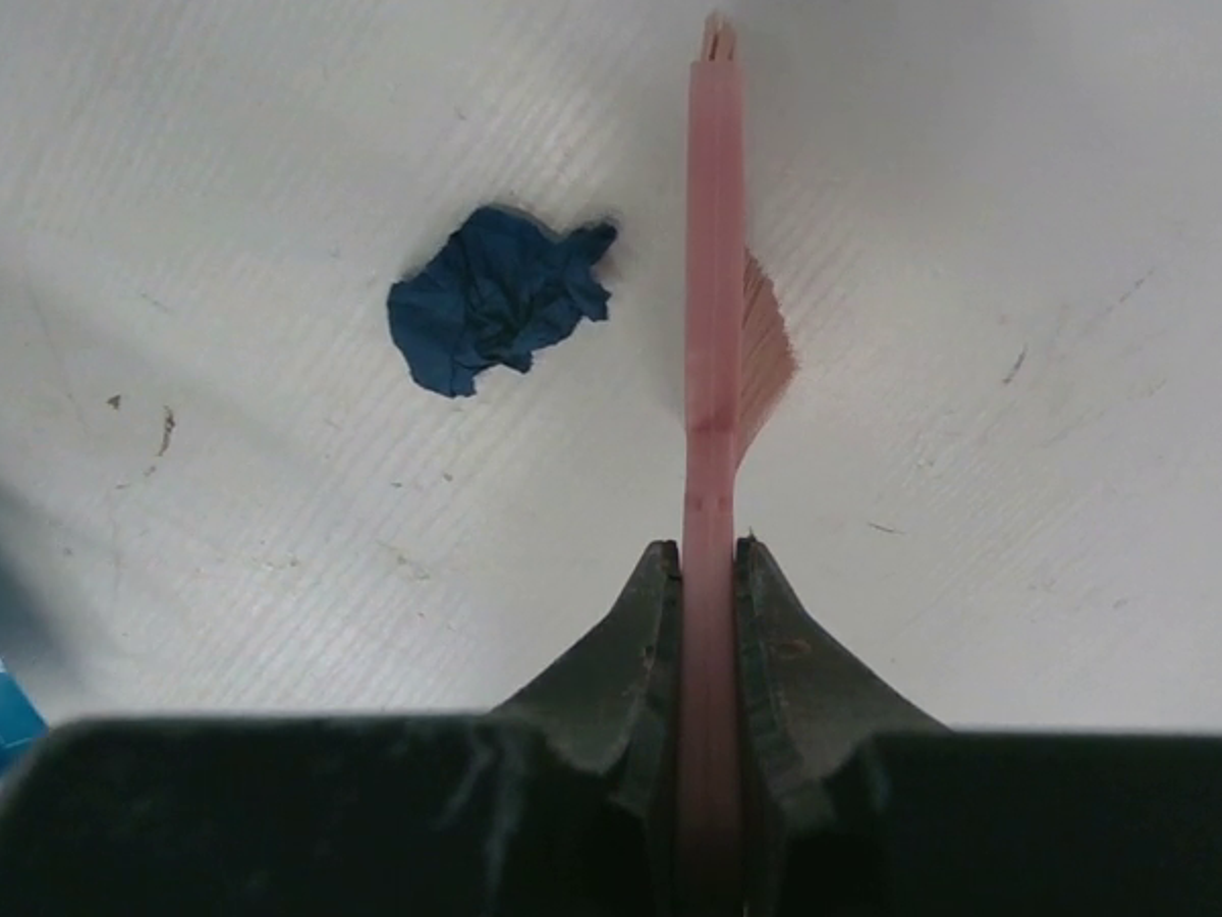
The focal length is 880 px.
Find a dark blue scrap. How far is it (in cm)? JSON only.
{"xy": [497, 300], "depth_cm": 24.6}
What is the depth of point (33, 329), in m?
0.254
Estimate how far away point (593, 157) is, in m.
0.241
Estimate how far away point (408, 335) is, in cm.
25.1
